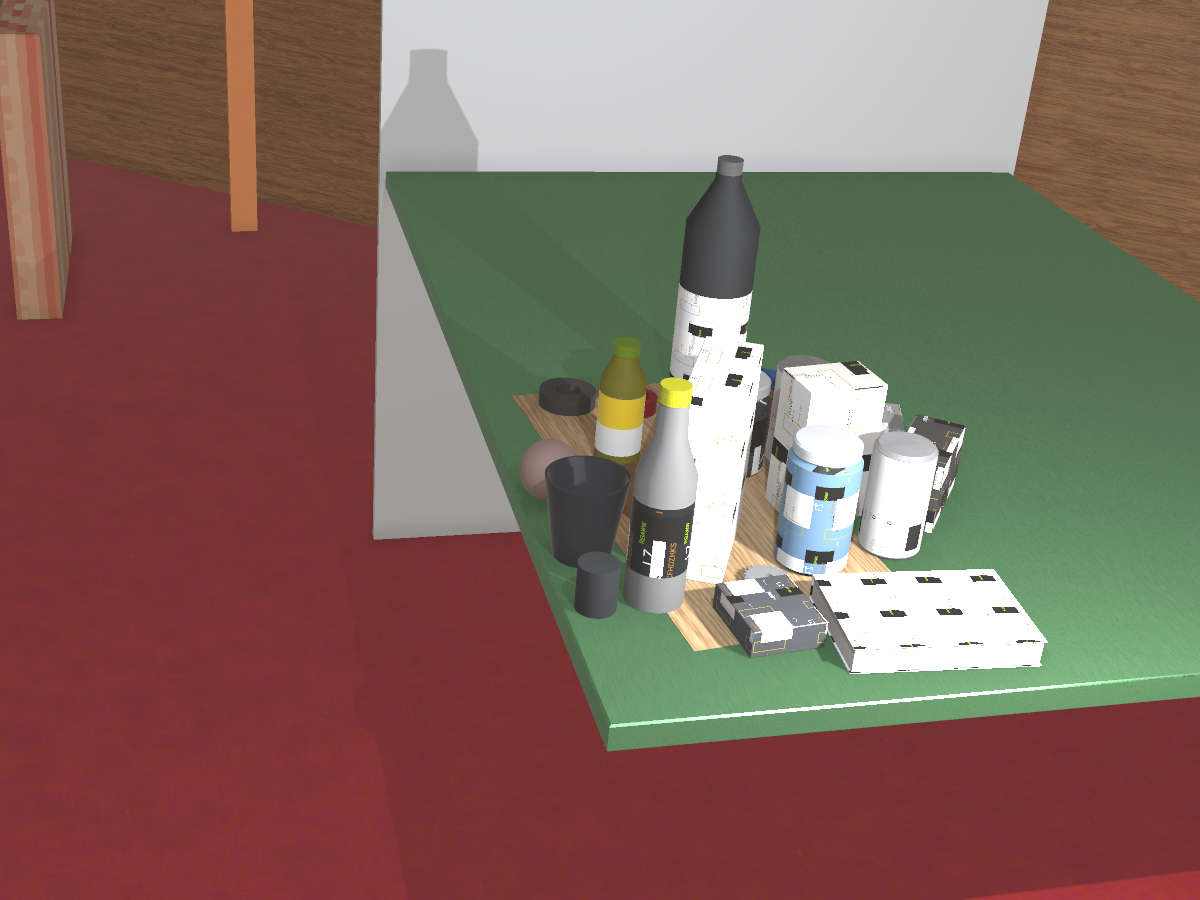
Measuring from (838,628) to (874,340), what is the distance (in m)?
0.78

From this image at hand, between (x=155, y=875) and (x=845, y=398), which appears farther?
(x=155, y=875)

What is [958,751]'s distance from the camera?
101.81 inches

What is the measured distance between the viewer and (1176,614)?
63.93 inches

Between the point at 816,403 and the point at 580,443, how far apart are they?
320 millimetres

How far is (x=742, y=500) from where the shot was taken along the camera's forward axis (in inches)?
67.65

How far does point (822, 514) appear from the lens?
159.2 centimetres

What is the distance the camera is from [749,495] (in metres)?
1.78

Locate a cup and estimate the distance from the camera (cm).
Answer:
(581, 513), 157.2 cm

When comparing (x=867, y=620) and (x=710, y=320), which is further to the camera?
(x=710, y=320)

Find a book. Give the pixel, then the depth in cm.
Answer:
(925,621), 152.1 cm

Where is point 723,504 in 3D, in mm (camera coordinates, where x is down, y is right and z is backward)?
(53, 121, -1562)

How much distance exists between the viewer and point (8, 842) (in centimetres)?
222.8

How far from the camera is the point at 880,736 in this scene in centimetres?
260.5

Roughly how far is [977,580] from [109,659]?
62.33 inches

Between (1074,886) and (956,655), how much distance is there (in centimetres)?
100.0

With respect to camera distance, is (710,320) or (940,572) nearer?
(940,572)

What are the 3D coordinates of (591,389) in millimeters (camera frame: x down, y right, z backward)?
(-74, -10, -1947)

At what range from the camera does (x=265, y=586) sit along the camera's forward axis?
2858 millimetres
